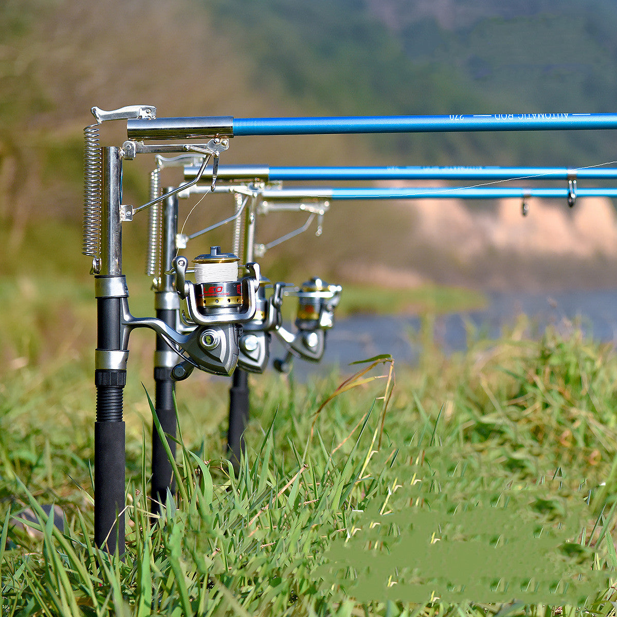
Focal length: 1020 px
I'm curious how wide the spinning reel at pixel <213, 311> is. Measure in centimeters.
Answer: Close to 6.6 centimeters.
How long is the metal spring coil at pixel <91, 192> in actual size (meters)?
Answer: 0.128 meters, roughly.
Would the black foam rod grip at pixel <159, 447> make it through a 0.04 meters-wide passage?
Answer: yes
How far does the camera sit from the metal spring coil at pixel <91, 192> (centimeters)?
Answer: 98.5 centimeters from the camera.
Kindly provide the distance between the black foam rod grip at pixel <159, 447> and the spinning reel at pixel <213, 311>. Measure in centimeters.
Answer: Somewhere around 24.7 centimeters.
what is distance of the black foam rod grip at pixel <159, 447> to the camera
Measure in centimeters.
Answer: Estimated at 117.6 centimeters.
